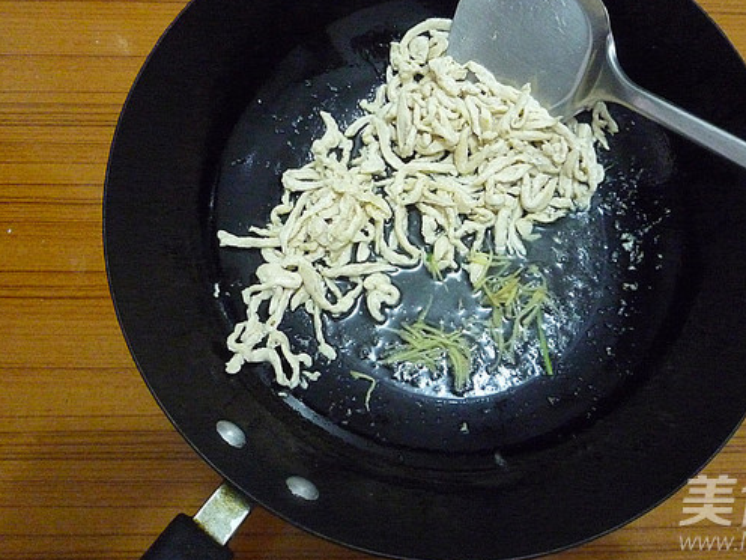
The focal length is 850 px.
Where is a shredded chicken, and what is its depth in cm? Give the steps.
Pixel: (399, 175)
Endpoints: (227, 340), (603, 106)
Apparent size = √((603 - 227)² + (340 - 106)²) = 443 px
True size ≈ 20.6 cm
Distance from the camera = focal length · true size / apparent size = 850 · 20.6 / 443 = 39.5 cm
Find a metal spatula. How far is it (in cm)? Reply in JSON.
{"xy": [587, 73], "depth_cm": 37.6}
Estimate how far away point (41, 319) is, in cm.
37.8
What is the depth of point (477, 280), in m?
0.388
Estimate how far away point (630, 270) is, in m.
0.392
